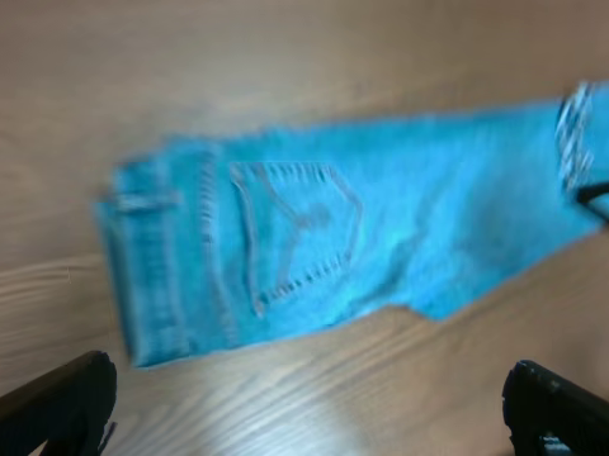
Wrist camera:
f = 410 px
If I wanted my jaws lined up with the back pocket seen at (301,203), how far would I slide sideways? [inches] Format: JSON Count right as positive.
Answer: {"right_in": -0.5}
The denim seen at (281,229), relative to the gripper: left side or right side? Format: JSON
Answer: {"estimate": "left"}
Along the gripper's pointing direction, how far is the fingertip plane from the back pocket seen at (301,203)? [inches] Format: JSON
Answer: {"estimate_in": 13.3}
